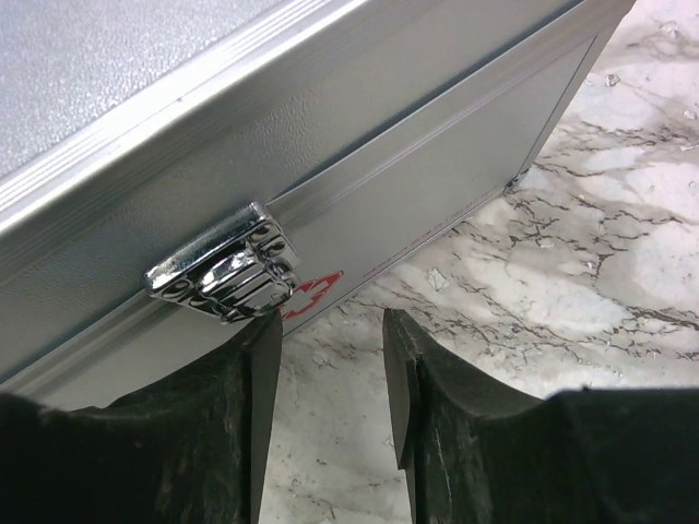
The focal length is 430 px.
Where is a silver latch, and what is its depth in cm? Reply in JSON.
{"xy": [234, 275], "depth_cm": 9.3}
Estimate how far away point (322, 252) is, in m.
0.139
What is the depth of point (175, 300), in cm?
9.4
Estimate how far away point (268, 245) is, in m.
0.098
